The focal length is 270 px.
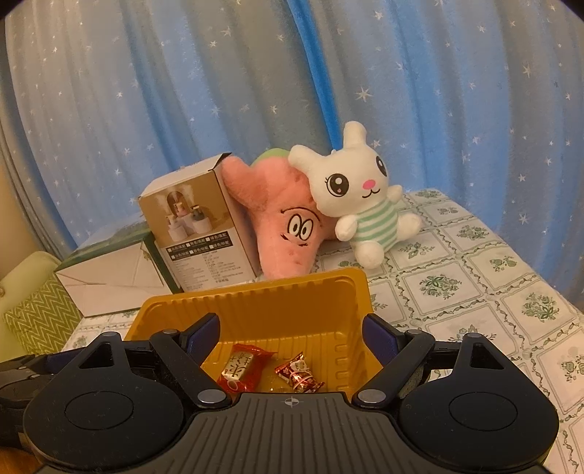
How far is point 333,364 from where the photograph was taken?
25.7 centimetres

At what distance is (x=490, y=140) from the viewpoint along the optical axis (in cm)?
46.6

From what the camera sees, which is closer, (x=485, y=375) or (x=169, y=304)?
(x=485, y=375)

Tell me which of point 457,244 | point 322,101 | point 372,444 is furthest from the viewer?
point 322,101

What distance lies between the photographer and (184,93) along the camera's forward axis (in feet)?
1.782

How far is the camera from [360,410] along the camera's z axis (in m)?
0.052

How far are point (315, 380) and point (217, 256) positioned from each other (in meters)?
0.247

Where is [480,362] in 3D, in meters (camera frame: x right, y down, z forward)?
(0.064, 0.037, 0.071)

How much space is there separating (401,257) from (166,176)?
1.265 ft

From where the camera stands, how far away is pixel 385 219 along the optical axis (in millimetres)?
352

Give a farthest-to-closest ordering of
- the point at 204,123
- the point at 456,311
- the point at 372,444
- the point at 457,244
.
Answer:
the point at 204,123, the point at 457,244, the point at 456,311, the point at 372,444

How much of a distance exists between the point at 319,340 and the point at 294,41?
1.659 feet

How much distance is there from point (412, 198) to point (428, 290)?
274 mm

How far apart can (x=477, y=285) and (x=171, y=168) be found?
2.520ft

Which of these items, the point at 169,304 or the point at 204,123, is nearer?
the point at 169,304

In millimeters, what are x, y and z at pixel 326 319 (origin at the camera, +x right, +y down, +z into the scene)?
(37, 72, 284)

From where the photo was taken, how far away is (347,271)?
0.265 metres

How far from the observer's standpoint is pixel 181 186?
0.351 metres

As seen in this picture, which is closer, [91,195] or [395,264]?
[395,264]

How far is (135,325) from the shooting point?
0.286 meters

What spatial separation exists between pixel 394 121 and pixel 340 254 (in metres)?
0.295

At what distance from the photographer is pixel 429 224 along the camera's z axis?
1.360ft

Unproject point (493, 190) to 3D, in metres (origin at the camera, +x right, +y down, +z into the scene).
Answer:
(0.505, -0.154, 0.532)
